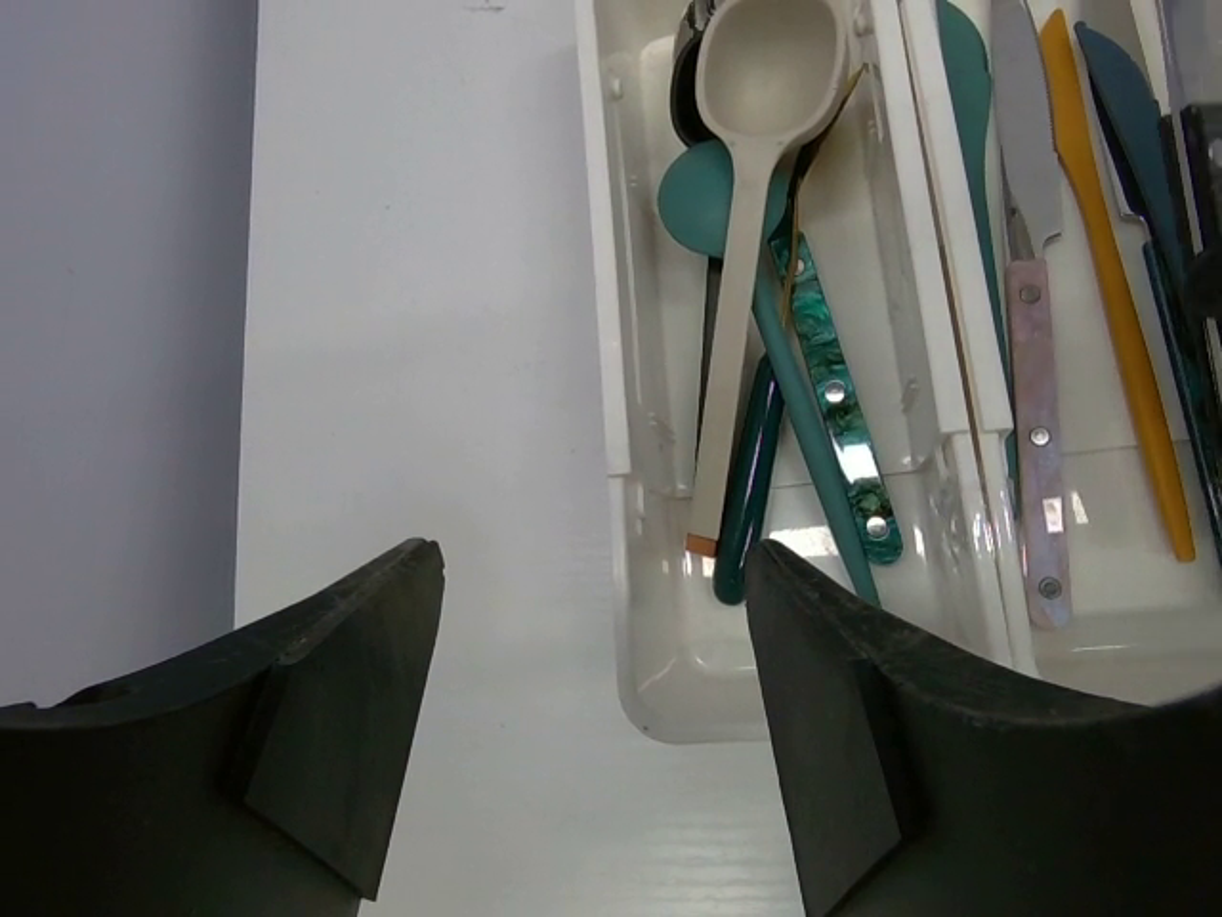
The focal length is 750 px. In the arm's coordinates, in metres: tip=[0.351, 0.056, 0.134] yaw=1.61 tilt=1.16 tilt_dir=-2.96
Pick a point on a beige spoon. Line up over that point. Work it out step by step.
Beige spoon: at (760, 115)
Going straight down, the gripper lands at: (699, 595)
Gap right in the image ≈ 0.035 m
Gap up in the image ≈ 0.143 m
Image right, in the arm's axes = (cos(yaw), sin(yaw)) = (cos(1.61), sin(1.61)) = (-0.039, 0.999)
Image up, in the arm's axes = (-sin(yaw), cos(yaw)) = (-0.999, -0.039)
Move = gap right × image right + gap up × image up = 0.035 × (-0.039, 0.999) + 0.143 × (-0.999, -0.039) = (-0.144, 0.029) m
Goal = tip + move = (0.351, 0.056) + (-0.144, 0.029) = (0.207, 0.085) m
Distance to move = √((-0.144)² + 0.029²) = 0.147 m
Lined up to begin with (within 0.02 m)? 0.147 ≥ 0.02, so no
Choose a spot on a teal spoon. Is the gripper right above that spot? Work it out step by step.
Teal spoon: at (697, 191)
Going straight down, the gripper lands at: (699, 595)
Gap right in the image ≈ 0.012 m
Gap up in the image ≈ 0.126 m
Image right, in the arm's axes = (cos(yaw), sin(yaw)) = (cos(1.61), sin(1.61)) = (-0.039, 0.999)
Image up, in the arm's axes = (-sin(yaw), cos(yaw)) = (-0.999, -0.039)
Move = gap right × image right + gap up × image up = 0.012 × (-0.039, 0.999) + 0.126 × (-0.999, -0.039) = (-0.126, 0.007) m
Goal = tip + move = (0.351, 0.056) + (-0.126, 0.007) = (0.225, 0.063) m
Distance to move = √((-0.126)² + 0.007²) = 0.126 m
Lined up (within 0.02 m)? 0.126 ≥ 0.02, so no
